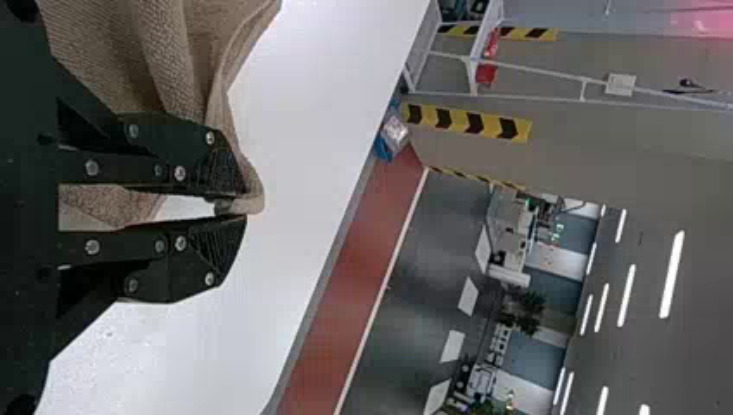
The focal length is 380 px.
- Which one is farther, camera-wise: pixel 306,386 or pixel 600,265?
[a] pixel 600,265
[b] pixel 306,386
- [a] pixel 600,265
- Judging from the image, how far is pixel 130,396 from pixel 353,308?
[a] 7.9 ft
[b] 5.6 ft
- [a] 7.9 ft
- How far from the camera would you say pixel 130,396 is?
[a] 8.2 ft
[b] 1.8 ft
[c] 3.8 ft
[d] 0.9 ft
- [d] 0.9 ft
